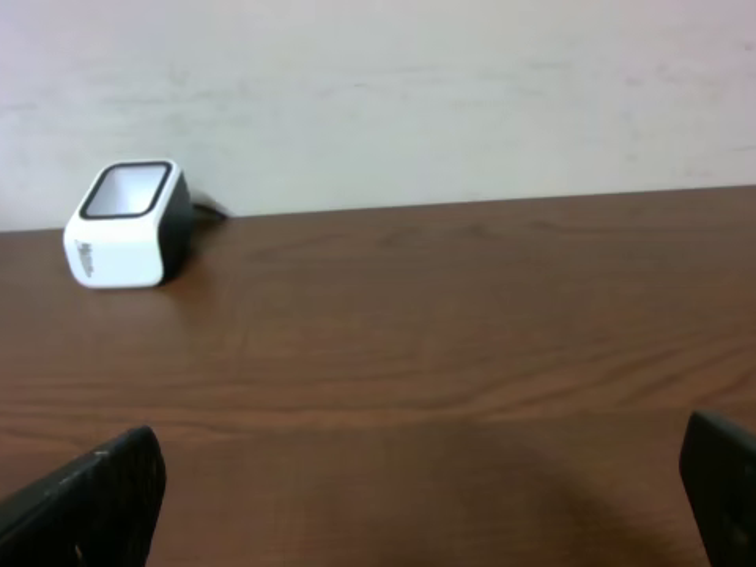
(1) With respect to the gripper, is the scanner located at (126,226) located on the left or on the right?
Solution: left
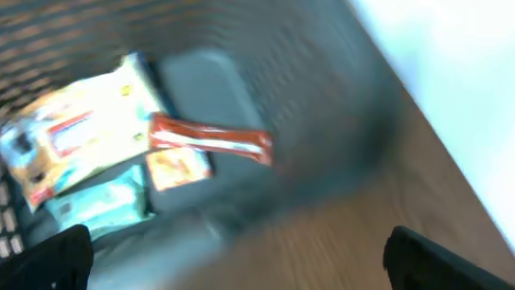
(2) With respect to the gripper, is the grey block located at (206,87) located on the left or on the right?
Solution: left
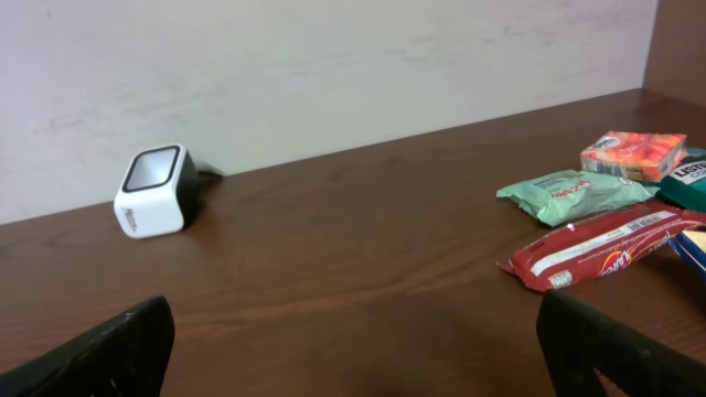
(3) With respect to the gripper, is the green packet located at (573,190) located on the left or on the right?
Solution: right
